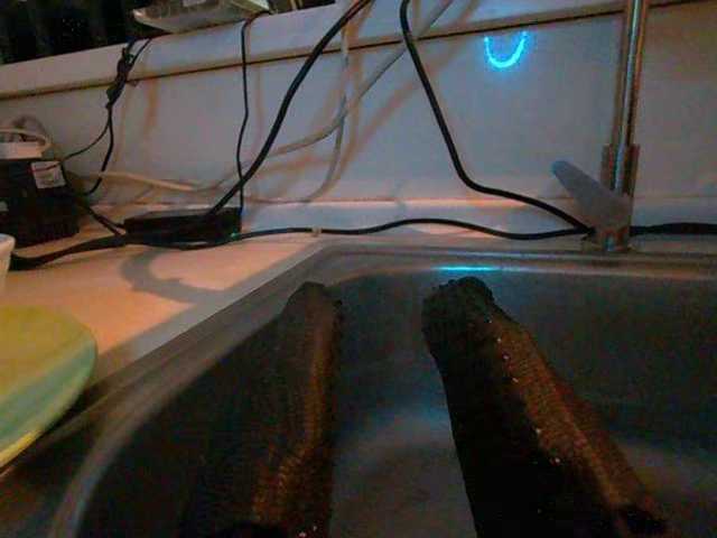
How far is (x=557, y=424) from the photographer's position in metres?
0.061

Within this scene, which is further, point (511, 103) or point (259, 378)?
point (511, 103)

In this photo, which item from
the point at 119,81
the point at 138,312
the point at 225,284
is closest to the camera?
the point at 138,312

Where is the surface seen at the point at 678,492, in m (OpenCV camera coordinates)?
(0.245, 0.176, 0.338)

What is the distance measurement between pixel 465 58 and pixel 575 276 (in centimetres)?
22.2

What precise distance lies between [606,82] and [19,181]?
666 mm

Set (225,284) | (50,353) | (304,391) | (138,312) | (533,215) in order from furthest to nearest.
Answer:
1. (533,215)
2. (225,284)
3. (138,312)
4. (50,353)
5. (304,391)

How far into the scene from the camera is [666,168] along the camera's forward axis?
399 mm

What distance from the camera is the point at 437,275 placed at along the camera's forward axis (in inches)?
15.62

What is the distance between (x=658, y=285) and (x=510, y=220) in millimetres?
142

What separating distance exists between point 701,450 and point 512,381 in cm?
38.9

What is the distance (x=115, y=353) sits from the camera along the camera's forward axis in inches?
10.16

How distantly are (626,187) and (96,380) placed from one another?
0.398m

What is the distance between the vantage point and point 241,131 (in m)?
0.514

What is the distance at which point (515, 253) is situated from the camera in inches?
15.51

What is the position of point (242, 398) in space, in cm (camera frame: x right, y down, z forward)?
(-1.6, 2.0, 6.4)

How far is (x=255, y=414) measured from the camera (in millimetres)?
61

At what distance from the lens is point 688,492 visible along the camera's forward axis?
337mm

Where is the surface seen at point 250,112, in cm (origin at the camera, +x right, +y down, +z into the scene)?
(-11.9, -16.6, 50.6)

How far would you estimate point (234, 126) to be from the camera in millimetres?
520

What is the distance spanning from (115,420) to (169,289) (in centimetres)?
19.1

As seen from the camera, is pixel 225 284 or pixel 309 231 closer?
pixel 225 284

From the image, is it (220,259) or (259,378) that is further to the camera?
(220,259)
